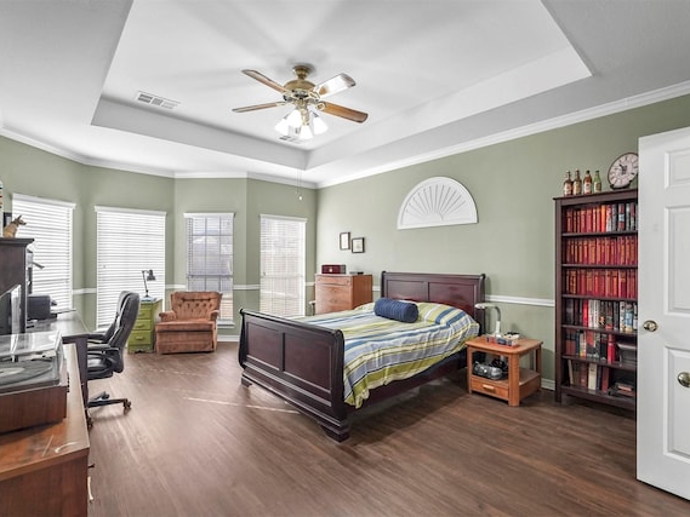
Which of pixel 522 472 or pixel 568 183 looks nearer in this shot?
pixel 522 472

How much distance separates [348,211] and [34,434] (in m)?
5.37

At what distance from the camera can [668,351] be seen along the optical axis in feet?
7.05

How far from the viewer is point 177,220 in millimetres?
6101

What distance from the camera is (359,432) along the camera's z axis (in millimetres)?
2940

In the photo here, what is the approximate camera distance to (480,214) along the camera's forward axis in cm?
438

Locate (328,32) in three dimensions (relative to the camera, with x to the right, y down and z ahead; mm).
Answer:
(-125, -1706, 2786)

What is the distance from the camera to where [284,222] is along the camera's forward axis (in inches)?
261

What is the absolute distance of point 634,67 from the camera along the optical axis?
2747 millimetres

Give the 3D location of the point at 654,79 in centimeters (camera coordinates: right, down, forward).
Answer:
(248, -144, 291)

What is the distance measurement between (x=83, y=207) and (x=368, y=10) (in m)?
4.86

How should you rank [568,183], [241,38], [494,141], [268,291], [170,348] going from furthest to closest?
[268,291], [170,348], [494,141], [568,183], [241,38]

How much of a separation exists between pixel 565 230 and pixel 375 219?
9.34ft

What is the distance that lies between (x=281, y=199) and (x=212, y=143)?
1.92 meters

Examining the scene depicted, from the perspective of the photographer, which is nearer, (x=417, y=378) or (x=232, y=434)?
(x=232, y=434)

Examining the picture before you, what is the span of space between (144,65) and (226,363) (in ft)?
11.2

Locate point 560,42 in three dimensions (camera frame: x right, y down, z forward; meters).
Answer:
(1.68, -1.67, 2.83)

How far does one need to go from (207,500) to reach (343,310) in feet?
11.3

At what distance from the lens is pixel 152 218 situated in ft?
19.5

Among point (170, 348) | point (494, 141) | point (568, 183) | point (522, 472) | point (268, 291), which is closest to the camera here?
point (522, 472)

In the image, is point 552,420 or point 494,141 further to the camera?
point 494,141

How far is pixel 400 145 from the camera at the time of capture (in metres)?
4.66

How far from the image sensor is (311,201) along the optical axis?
22.7 ft
